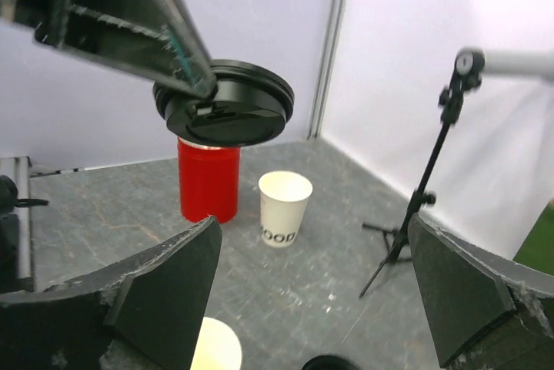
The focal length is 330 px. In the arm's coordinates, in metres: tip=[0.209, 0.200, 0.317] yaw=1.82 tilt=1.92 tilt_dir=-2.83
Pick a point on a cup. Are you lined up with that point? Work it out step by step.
Cup: pixel (286, 188)
Spot straight below the gripper: below the picture
Offset right in the picture: about -0.015 m
Offset up in the picture: about 0.357 m
Picture right, in the arm's axes = (cos(yaw), sin(yaw)) = (cos(1.82), sin(1.82)) = (-0.247, 0.969)
Picture up, in the arm's axes = (-sin(yaw), cos(yaw)) = (-0.969, -0.247)
Move = offset right * picture right + offset up * picture up = -0.015 * (-0.247, 0.969) + 0.357 * (-0.969, -0.247) = (-0.342, -0.103) m
Goal = tip + move = (0.209, 0.200) + (-0.342, -0.103) = (-0.133, 0.097) m
Distance to move = sqrt((-0.342)^2 + (-0.103)^2) = 0.357 m
Lined up (within 0.02 m)? 0.357 >= 0.02, so no
